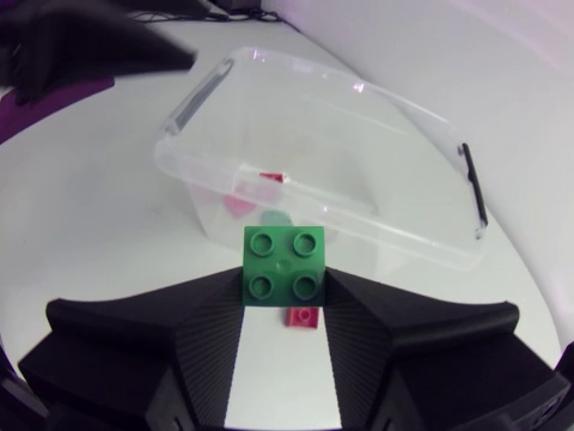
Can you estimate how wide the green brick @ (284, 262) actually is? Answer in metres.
about 0.031 metres
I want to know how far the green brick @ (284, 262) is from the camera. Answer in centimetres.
about 10.3 centimetres
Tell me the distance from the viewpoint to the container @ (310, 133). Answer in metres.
about 0.337 metres
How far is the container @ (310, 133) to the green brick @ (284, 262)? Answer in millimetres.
about 260 millimetres
